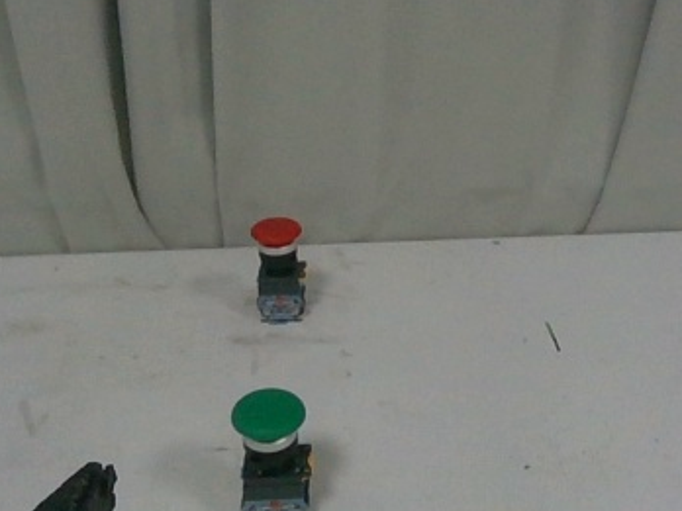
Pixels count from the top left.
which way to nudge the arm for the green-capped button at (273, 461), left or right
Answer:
Left for the green-capped button at (273, 461).
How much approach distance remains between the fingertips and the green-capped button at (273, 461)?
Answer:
Roughly 23 centimetres ahead of the tips.
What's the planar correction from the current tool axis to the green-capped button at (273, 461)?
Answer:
Shift 4 centimetres to the left and 21 centimetres down.
